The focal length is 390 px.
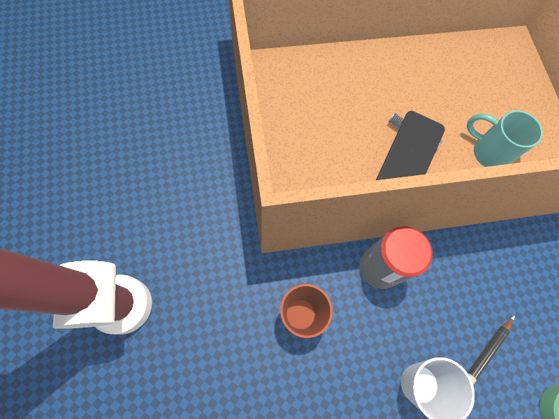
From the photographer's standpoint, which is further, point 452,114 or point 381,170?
point 452,114

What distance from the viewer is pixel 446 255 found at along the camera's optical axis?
2.023 feet

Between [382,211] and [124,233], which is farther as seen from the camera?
[124,233]

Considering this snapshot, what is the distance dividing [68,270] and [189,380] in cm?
25.1

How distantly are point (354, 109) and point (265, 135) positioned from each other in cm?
16.9

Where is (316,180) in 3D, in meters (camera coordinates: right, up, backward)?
(0.062, 0.048, -0.645)

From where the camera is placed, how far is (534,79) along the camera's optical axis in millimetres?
734

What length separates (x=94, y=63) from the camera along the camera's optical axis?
2.307 ft

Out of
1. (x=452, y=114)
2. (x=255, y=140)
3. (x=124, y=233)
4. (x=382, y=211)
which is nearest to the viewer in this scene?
(x=255, y=140)

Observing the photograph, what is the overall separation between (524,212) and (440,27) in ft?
1.272

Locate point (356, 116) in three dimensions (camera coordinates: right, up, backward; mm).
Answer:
(137, 165, -689)

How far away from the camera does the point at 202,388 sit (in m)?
0.538

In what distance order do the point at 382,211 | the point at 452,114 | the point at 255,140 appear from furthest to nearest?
the point at 452,114, the point at 382,211, the point at 255,140

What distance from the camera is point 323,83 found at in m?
0.709

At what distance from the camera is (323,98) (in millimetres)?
698

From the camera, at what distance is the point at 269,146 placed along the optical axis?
0.662 meters

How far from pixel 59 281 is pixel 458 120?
66.4cm

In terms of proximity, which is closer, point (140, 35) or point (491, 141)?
point (491, 141)

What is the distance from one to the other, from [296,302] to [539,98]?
1.939ft

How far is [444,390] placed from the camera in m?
0.531

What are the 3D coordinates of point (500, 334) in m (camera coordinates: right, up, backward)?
(0.323, -0.183, -0.567)

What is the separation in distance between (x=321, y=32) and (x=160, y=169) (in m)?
0.382

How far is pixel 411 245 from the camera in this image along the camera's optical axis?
19.37 inches
